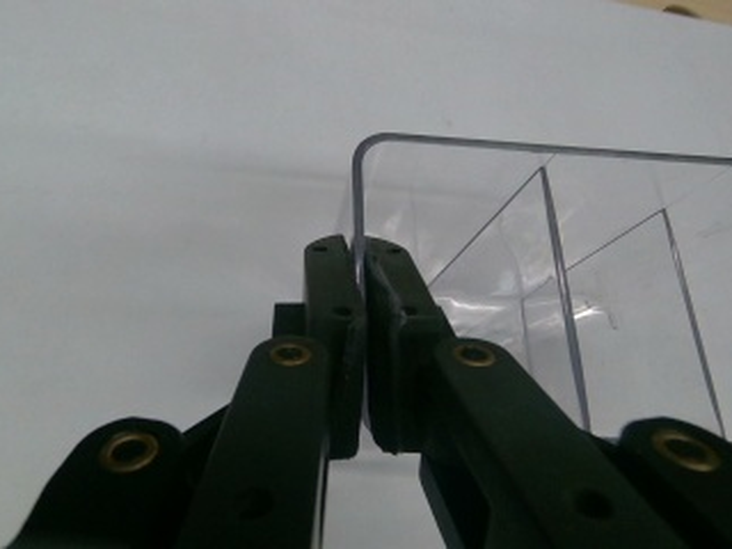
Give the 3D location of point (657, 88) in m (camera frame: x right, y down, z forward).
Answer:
(0.179, -0.115, 0.323)

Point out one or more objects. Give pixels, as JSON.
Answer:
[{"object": "box", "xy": [566, 298]}]

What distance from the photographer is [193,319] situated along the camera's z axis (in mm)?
185

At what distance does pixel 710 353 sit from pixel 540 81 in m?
0.170

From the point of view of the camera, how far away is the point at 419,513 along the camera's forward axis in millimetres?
193

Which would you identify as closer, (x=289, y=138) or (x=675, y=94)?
(x=289, y=138)

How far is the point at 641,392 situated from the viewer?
248mm

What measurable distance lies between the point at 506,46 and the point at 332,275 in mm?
246

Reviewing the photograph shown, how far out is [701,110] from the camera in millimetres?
331

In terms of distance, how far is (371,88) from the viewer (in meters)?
0.248

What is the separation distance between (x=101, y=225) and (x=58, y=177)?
26 millimetres

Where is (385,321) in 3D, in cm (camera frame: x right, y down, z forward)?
(0.3, 0.8, 9.1)

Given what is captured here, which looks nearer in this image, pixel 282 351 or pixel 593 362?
pixel 282 351

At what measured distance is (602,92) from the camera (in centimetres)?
30.4

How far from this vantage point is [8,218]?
17.2cm

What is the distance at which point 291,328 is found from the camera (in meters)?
0.092

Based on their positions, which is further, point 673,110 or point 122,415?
point 673,110
